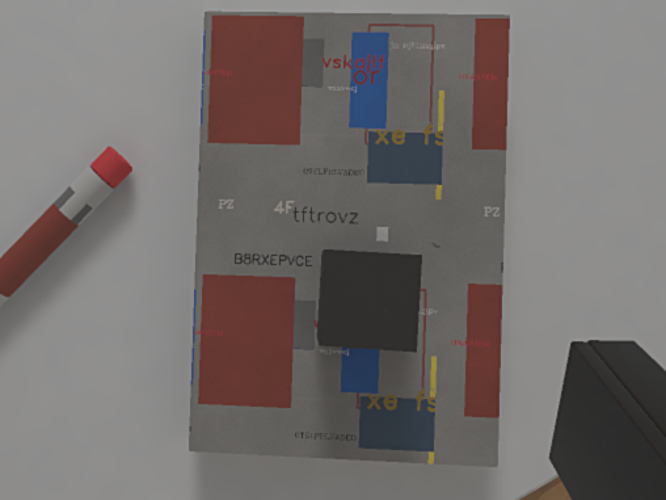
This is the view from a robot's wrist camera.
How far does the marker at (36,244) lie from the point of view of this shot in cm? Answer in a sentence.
The camera is 34.3 cm from the marker at (36,244).
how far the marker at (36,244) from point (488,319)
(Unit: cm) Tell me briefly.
approx 21.0 cm
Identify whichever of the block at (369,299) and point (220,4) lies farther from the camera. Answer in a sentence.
Point (220,4) is further.
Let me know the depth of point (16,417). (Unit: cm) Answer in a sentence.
The depth is 35.7 cm.
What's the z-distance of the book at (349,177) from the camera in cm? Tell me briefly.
34.2 cm from the camera.
